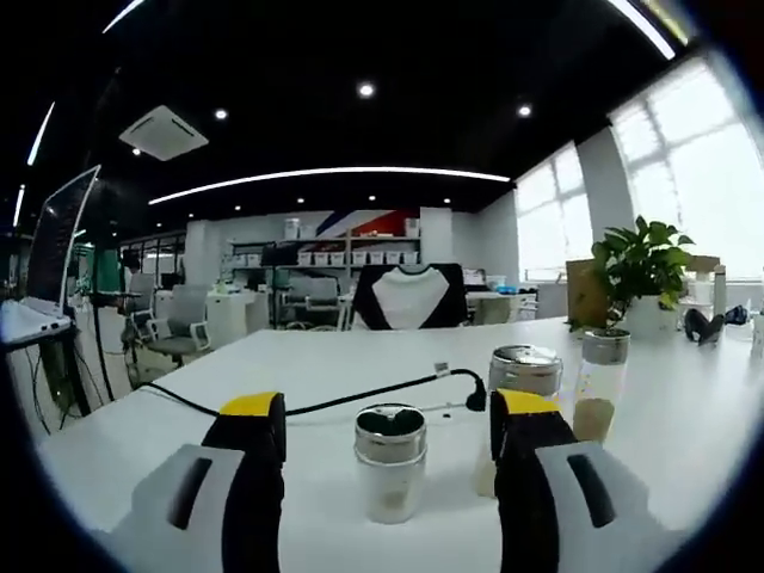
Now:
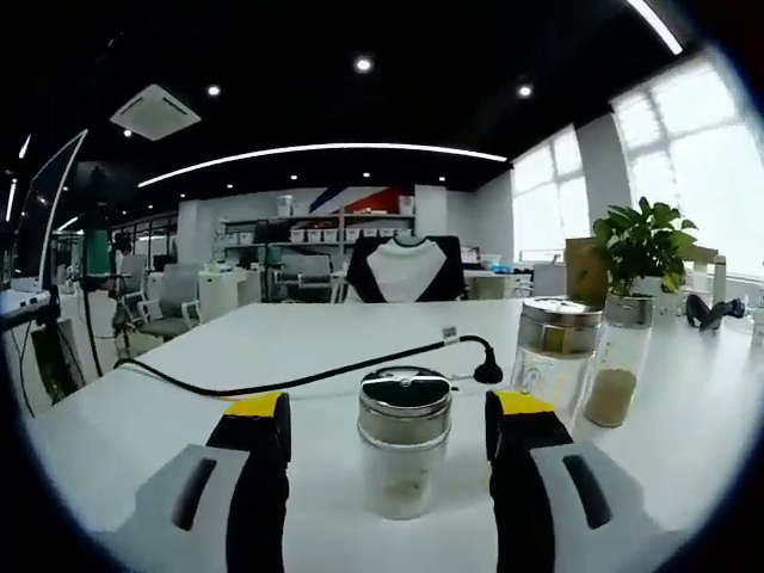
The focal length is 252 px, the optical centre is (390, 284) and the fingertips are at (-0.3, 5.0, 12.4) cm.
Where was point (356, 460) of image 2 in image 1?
[354, 475]
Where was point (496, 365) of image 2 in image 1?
[485, 395]
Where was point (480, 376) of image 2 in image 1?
[471, 404]
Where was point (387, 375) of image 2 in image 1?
[377, 410]
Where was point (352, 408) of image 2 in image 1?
[350, 435]
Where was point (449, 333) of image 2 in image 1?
[441, 367]
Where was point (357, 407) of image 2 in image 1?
[354, 434]
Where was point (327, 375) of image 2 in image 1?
[330, 404]
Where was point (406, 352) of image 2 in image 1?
[401, 385]
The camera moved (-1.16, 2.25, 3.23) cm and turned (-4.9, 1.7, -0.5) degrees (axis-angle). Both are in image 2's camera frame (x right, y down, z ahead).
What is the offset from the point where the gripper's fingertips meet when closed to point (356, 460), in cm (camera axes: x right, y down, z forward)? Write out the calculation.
Same point in image 1: (354, 475)
Lens distortion: too large to triangulate
Depth ≈ 15.4 cm
Right of the camera ≈ -2.5 cm
Down from the camera ≈ 13.2 cm
From the fingertips = (right, down, depth) - fingertips = (-2.5, 13.2, 15.4) - (-0.3, 5.0, 12.4) = (-2.2, 8.2, 3.0) cm
Is that point where the fingertips would close? no
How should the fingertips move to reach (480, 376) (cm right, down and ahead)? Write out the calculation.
Same point in image 1: (471, 404)
Lens distortion: too large to triangulate
Depth ≈ 27.2 cm
Right of the camera ≈ 10.8 cm
Down from the camera ≈ 11.0 cm
From the fingertips = (right, down, depth) - fingertips = (10.8, 11.0, 27.2) - (-0.3, 5.0, 12.4) = (11.1, 6.0, 14.8) cm
Is that point where the fingertips would close? no
